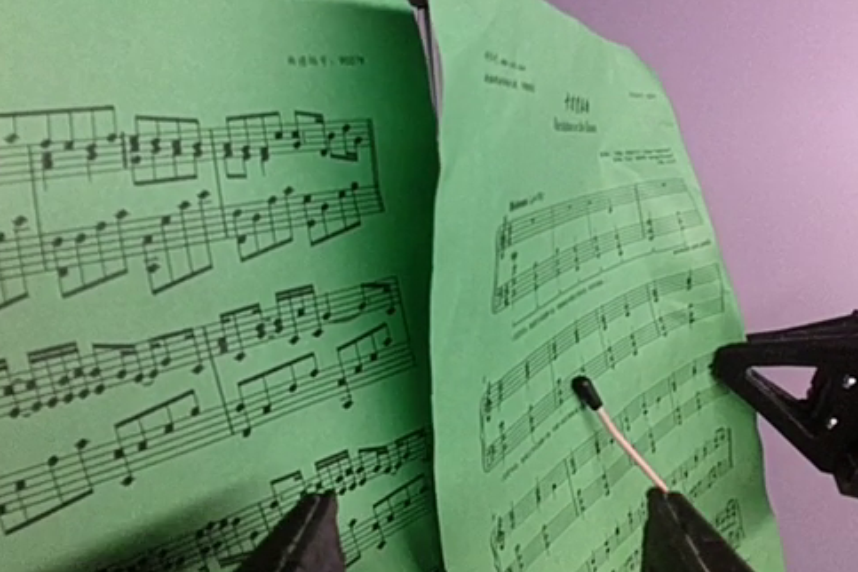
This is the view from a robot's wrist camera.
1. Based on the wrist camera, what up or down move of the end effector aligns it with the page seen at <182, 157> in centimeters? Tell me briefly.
Nudge it 4.9 cm up.
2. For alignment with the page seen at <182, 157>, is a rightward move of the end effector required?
nope
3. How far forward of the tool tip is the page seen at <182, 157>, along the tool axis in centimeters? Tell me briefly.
Approximately 4.4 cm.
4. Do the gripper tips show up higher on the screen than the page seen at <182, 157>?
Nope.
